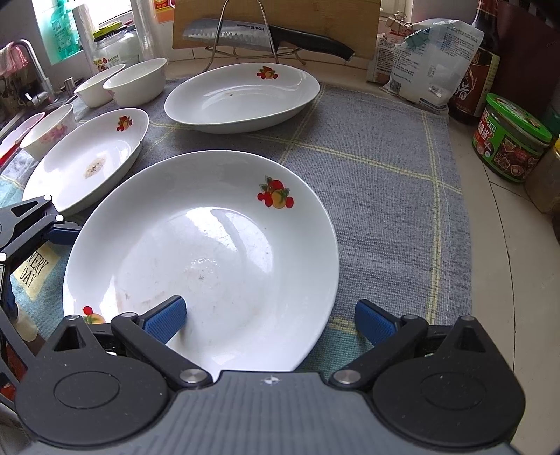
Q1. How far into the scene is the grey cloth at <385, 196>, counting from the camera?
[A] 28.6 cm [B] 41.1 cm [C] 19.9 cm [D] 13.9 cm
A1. [C] 19.9 cm

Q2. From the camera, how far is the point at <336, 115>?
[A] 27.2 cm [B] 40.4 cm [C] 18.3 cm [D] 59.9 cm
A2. [A] 27.2 cm

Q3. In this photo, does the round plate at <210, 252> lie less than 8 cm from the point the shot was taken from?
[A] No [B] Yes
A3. [A] No

